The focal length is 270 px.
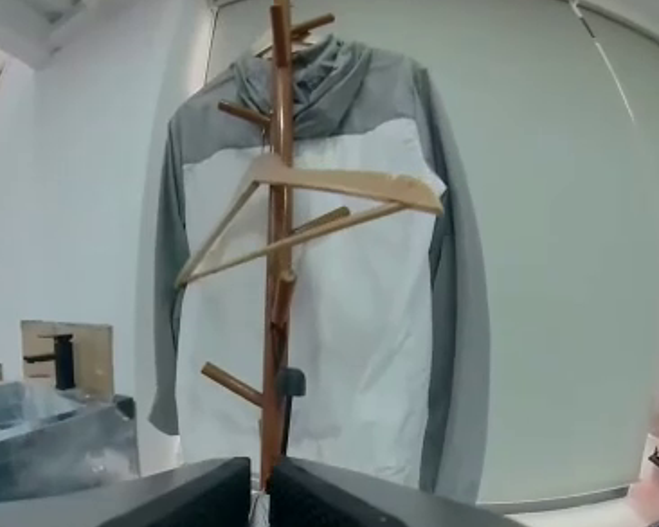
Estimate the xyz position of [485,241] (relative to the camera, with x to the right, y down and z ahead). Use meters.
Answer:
(0.418, -0.068, 0.735)

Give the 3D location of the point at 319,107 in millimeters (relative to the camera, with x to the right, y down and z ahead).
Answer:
(-6, -218, 373)

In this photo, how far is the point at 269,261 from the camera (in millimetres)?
339

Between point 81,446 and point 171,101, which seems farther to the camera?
point 171,101

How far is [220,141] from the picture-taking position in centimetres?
43.0

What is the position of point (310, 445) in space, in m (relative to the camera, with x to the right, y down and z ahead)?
(-0.015, 0.239, 0.314)

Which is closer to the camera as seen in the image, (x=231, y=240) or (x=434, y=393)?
(x=434, y=393)

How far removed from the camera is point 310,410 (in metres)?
0.321

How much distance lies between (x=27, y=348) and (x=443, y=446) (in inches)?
51.15

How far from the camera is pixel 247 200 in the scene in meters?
0.400

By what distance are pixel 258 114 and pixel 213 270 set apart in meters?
0.237

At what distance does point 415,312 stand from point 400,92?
0.309 metres

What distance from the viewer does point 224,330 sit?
0.379 metres

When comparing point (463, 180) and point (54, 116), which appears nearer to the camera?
point (463, 180)

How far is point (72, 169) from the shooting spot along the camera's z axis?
28.43 inches

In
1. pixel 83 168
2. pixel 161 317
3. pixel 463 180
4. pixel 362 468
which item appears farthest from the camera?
pixel 83 168

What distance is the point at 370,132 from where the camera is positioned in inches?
15.51

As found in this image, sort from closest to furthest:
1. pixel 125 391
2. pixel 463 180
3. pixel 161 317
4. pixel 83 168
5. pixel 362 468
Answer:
pixel 362 468, pixel 463 180, pixel 161 317, pixel 125 391, pixel 83 168

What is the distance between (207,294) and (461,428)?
1.274 ft

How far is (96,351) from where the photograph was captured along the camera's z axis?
0.573m

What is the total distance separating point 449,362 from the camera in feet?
0.990

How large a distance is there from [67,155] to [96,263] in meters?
0.533

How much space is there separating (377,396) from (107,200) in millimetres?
901
